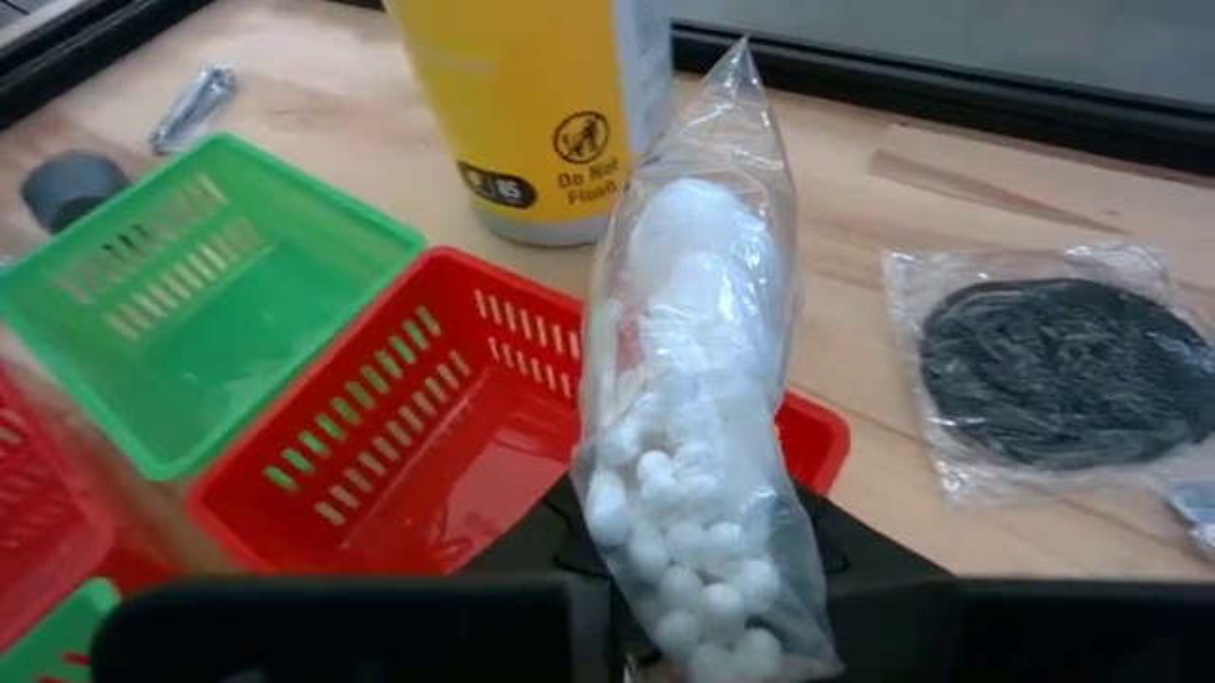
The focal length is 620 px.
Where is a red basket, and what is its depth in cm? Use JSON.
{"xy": [407, 448], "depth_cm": 23.3}
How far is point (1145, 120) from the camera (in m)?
0.263
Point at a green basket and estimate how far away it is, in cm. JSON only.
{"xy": [175, 304], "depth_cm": 29.3}
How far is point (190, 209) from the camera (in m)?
0.285
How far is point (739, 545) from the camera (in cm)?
6.4
